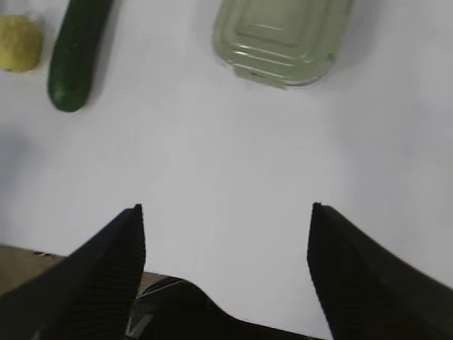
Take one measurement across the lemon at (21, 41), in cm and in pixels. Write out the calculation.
Physical size: about 6.5 cm
Opposite edges: (21, 15), (21, 71)
Size in pixels = 71 - 15 = 56 px
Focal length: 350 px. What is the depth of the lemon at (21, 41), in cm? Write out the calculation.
Distance = focal length * physical size / size in pixels = 350 * 6.5 / 56 = 40.6 cm
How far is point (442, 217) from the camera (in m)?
0.278
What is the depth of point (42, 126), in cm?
41.6
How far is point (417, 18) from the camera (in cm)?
30.8
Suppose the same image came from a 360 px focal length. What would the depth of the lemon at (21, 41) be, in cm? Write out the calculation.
Distance = focal length * physical size / size in pixels = 360 * 6.5 / 56 = 41.8 cm
